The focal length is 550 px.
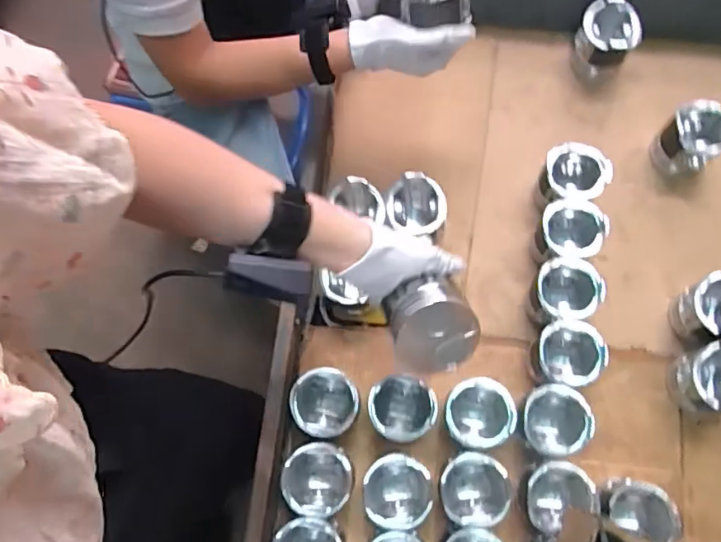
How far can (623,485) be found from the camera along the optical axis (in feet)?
2.10

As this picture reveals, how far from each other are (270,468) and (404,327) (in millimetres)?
282

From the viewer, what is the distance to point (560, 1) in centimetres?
85.4

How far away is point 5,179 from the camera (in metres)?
0.23

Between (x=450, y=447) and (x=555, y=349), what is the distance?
19.1 cm

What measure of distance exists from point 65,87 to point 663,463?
2.475ft

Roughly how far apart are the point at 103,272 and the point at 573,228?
1094 mm

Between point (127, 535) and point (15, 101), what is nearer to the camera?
point (15, 101)

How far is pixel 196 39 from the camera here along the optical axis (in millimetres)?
641

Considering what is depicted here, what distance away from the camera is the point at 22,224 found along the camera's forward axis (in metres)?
0.25

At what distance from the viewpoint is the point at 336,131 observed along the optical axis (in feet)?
3.19

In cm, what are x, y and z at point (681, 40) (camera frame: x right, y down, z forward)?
(51.4, -36.8, 85.5)

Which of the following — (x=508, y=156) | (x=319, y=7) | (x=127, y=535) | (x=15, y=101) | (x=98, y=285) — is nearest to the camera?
(x=15, y=101)

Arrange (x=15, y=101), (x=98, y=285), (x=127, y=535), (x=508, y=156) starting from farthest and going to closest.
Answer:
(x=98, y=285) > (x=508, y=156) > (x=127, y=535) > (x=15, y=101)

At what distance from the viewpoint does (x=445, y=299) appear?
0.51 m

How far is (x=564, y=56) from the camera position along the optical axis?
86.2cm

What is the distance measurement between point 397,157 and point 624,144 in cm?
36.7

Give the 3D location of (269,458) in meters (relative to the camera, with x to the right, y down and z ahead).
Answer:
(-0.109, 0.227, 0.665)

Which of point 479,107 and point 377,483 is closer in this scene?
point 377,483

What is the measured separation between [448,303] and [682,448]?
44.0cm

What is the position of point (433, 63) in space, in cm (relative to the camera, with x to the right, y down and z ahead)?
(8.5, -23.9, 63.3)

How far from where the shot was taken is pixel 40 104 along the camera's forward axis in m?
0.27

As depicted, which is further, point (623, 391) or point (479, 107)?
point (479, 107)
